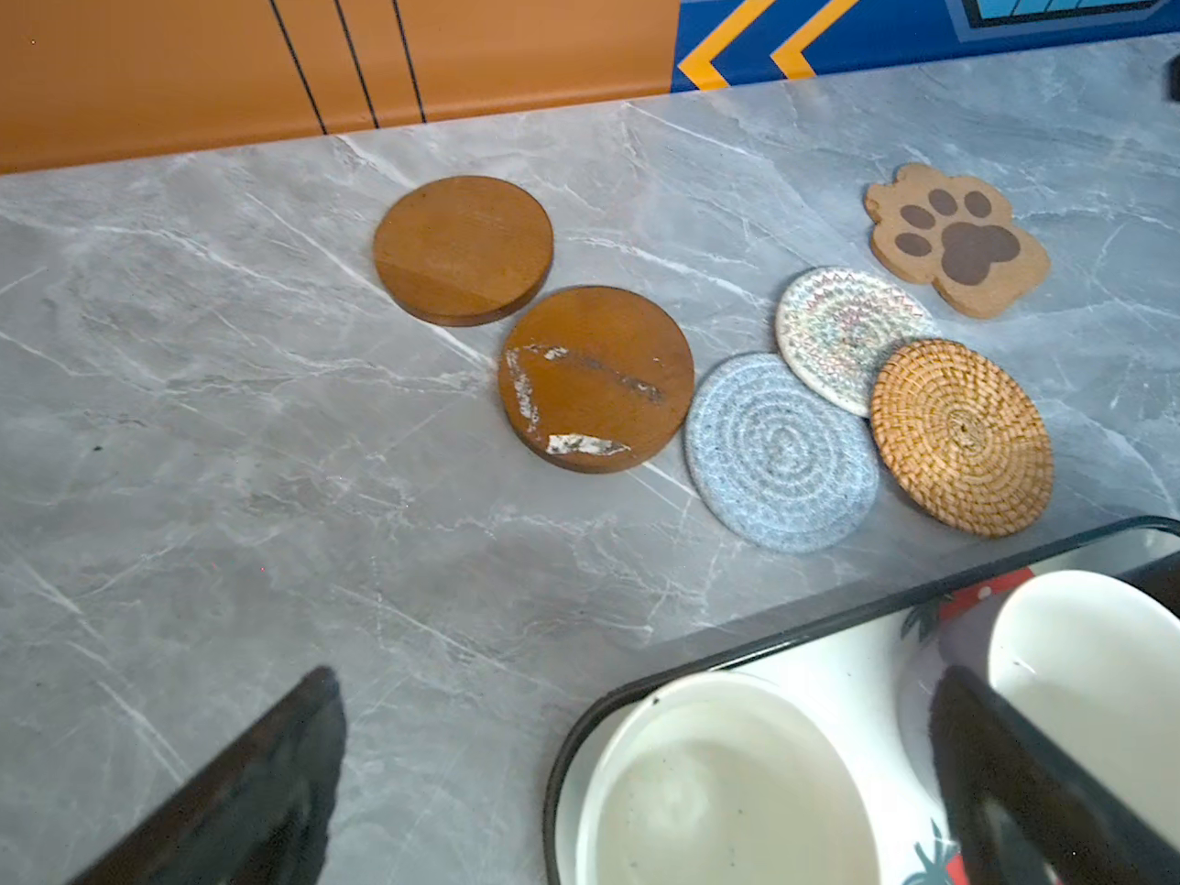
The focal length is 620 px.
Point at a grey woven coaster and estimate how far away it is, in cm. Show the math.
Position in the image: (781, 458)
Edge pixels: (694, 397), (859, 523)
Size in pixels = √((859 - 694)² + (523 - 397)²) = 208 px
Real size ≈ 10.6 cm
Depth = focal length · real size / size in pixels = 620 · 10.6 / 208 = 31.6 cm
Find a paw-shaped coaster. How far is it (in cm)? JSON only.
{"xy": [946, 240], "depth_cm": 42.2}
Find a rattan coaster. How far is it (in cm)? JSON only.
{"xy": [958, 427], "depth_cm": 34.5}
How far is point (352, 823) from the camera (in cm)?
24.5
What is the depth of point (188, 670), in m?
0.267
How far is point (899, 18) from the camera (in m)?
0.531
